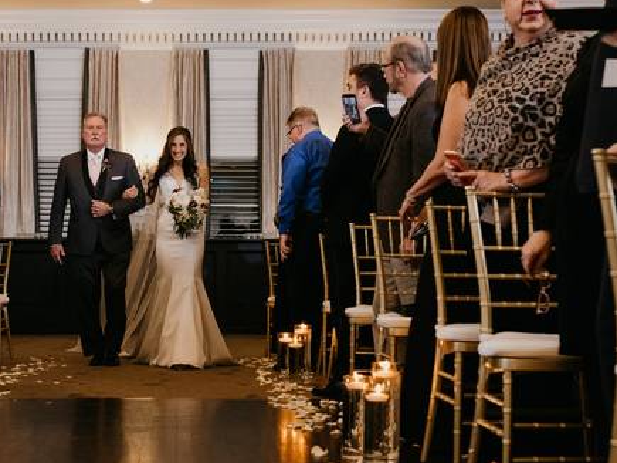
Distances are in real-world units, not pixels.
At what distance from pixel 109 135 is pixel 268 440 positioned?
300 inches

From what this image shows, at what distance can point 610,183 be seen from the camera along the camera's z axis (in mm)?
2457

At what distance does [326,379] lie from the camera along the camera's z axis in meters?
6.61

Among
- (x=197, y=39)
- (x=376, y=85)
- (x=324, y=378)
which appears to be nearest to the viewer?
(x=376, y=85)

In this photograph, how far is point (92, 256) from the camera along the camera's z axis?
7.74 metres

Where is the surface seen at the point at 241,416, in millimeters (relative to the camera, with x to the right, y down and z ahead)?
(-302, 846, 5014)

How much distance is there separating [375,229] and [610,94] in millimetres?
1496

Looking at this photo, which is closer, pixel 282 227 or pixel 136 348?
pixel 282 227

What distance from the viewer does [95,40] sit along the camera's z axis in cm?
1163

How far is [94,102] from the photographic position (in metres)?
11.5

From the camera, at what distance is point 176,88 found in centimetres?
1162

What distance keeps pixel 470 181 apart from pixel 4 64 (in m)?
8.88

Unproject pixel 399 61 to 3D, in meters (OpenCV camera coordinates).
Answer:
(0.38, -0.73, 4.93)

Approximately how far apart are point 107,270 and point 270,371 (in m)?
1.41

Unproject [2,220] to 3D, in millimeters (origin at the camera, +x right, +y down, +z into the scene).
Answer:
(-3224, -123, 11403)

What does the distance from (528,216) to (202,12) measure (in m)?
8.67

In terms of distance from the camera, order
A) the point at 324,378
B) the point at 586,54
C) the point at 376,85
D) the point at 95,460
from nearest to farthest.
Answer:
the point at 586,54
the point at 95,460
the point at 376,85
the point at 324,378

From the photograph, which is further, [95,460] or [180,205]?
[180,205]

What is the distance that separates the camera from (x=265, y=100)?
38.4ft

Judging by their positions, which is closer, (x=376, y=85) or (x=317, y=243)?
(x=376, y=85)

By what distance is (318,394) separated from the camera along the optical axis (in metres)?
5.89

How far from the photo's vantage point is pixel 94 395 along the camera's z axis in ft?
19.3

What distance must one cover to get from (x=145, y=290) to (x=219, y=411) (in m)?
3.16
